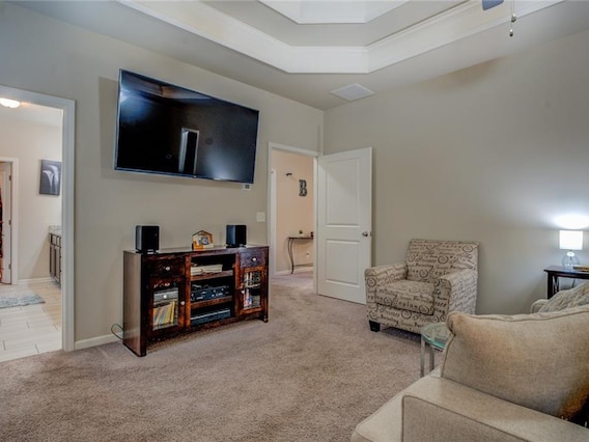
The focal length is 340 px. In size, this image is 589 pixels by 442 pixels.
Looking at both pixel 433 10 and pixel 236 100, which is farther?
pixel 236 100

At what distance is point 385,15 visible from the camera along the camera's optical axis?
294cm

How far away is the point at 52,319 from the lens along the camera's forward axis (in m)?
3.69

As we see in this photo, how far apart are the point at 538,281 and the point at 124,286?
375 cm

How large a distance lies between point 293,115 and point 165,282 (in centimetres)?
277

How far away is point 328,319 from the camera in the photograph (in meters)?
3.67

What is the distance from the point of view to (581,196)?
2.81 metres

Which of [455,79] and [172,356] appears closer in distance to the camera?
[172,356]

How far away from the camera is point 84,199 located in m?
2.87

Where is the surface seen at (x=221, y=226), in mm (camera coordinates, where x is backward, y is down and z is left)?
(-3774, 62, 806)

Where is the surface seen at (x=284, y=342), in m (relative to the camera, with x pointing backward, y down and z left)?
(-2.98, 1.07, 0.08)

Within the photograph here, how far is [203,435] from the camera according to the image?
1.73 meters

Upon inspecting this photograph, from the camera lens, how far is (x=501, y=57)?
128 inches

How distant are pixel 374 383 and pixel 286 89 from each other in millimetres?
3321

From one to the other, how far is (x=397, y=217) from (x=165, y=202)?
265cm

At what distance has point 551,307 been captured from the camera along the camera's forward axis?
1.33 metres

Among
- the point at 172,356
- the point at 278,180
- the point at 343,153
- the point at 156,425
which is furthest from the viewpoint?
the point at 278,180

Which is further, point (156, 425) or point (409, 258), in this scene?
point (409, 258)

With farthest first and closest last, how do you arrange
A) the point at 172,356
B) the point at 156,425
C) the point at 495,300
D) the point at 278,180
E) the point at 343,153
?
1. the point at 278,180
2. the point at 343,153
3. the point at 495,300
4. the point at 172,356
5. the point at 156,425

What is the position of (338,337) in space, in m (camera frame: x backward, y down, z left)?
(-3.10, 1.07, -0.41)

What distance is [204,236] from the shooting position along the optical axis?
3402mm

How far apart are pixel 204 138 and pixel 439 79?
8.65 ft

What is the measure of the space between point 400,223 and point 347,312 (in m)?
1.25
